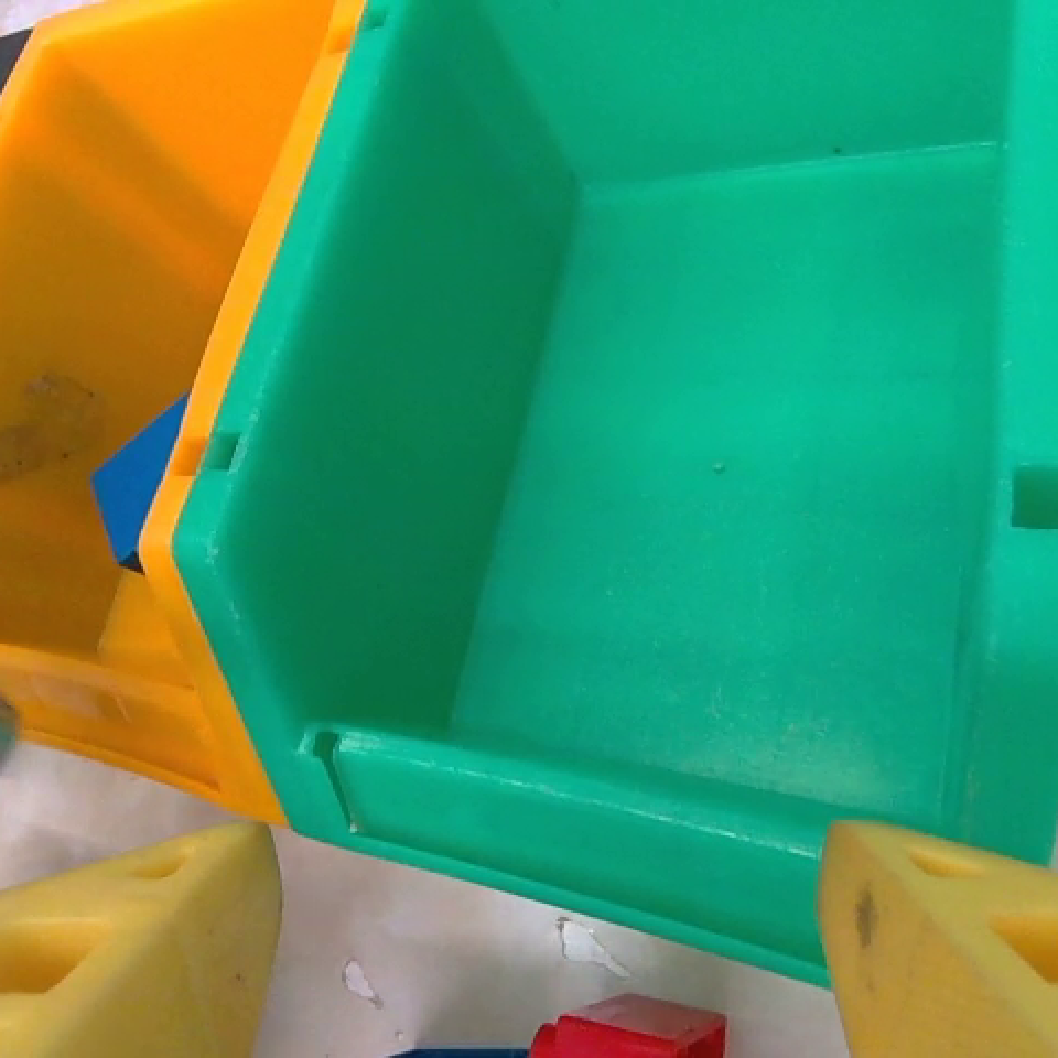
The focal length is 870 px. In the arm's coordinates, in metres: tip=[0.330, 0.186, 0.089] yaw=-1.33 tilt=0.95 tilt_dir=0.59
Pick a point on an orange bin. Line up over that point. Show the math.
Orange bin: at (106, 241)
Spot straight below the gripper: (666, 879)
Error right in the picture ≈ -0.146 m
Error up in the picture ≈ 0.168 m
Picture right, in the arm's axes = (cos(yaw), sin(yaw)) = (cos(-1.33), sin(-1.33)) = (0.238, -0.971)
Picture up, in the arm's axes = (-sin(yaw), cos(yaw)) = (0.971, 0.238)
Move = error right · picture right + error up · picture up = -0.146 · (0.238, -0.971) + 0.168 · (0.971, 0.238) = (0.128, 0.182) m
Goal = tip + move = (0.330, 0.186) + (0.128, 0.182) = (0.458, 0.368) m
Length of the move = √(0.128² + 0.182²) = 0.223 m
Lined up before the move (within 0.02 m)? 0.223 ≥ 0.02, so no
